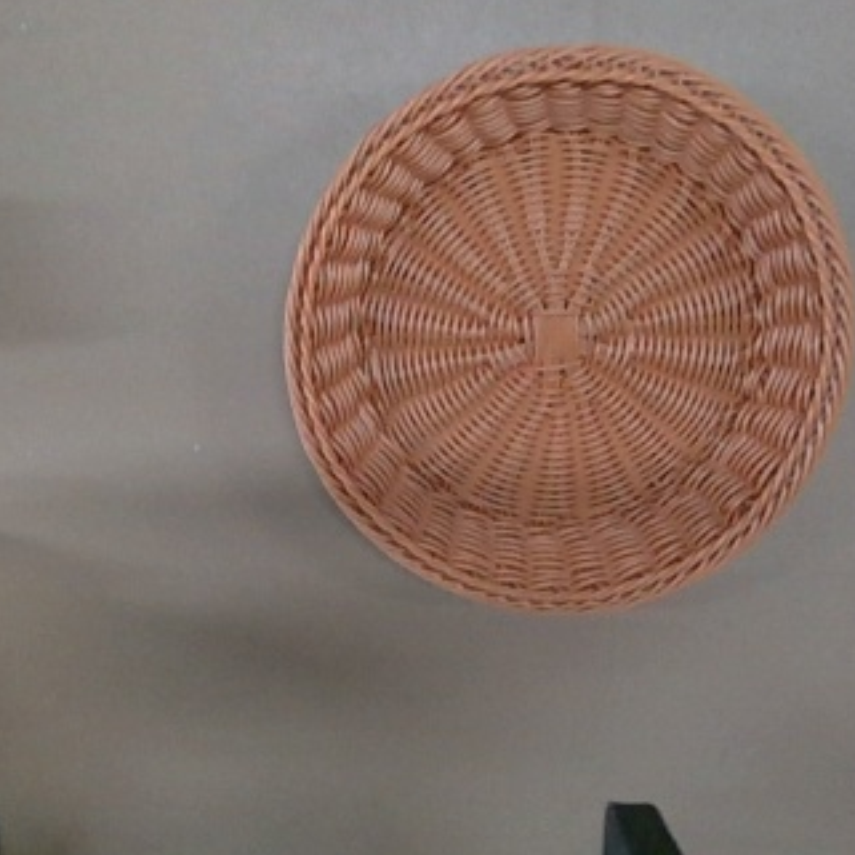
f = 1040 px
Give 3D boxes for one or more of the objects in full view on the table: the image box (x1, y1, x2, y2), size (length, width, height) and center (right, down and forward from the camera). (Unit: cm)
1. round wicker basket: [285, 48, 855, 610]; [28.3, 28.1, 5.8]; [7.1, -4.6, 56.7] cm

